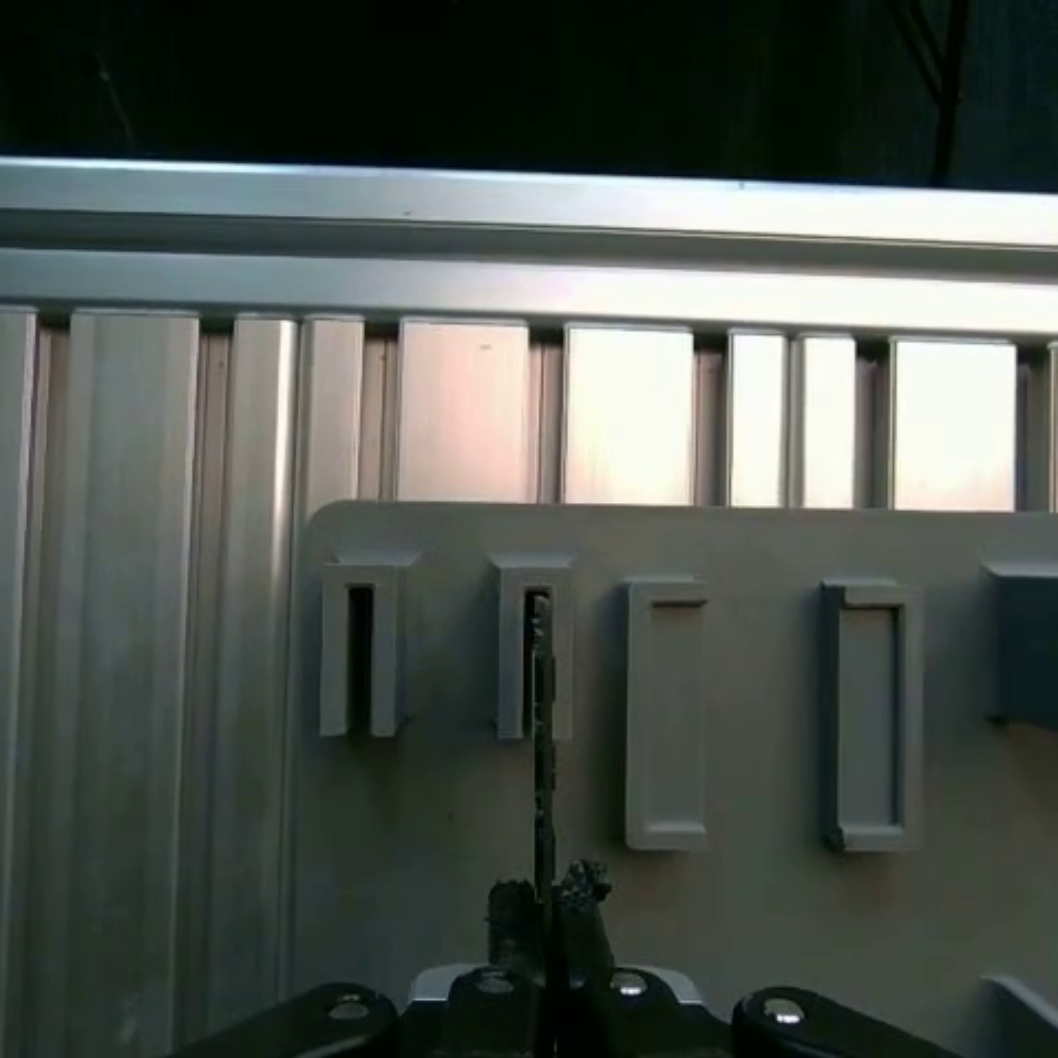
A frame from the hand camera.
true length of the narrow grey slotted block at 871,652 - 2 inches
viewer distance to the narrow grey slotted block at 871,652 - 8 inches
